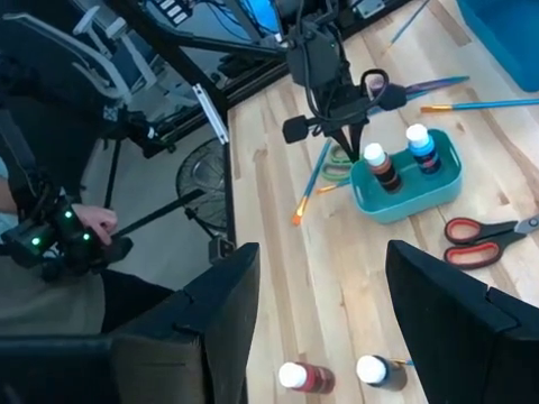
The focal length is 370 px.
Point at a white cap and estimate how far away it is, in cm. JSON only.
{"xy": [291, 374], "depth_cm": 42.9}
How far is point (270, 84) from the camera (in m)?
0.900
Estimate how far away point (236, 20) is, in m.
1.895
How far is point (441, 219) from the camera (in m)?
0.527
